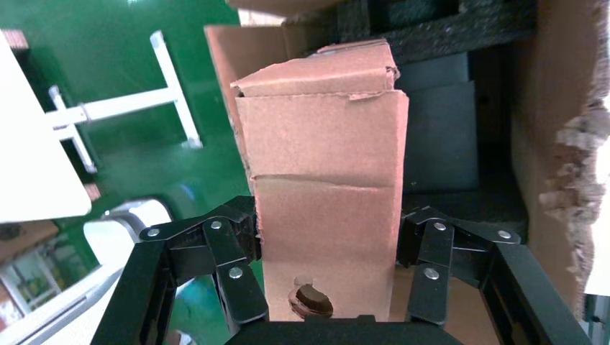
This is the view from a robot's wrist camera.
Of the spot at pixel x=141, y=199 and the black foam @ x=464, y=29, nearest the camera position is the black foam @ x=464, y=29.
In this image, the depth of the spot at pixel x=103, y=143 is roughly 1.85 m.
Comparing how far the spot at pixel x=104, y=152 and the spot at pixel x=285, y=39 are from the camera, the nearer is the spot at pixel x=285, y=39.
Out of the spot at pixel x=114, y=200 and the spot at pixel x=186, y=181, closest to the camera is the spot at pixel x=186, y=181.
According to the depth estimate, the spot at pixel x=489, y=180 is 0.49 m from the camera.
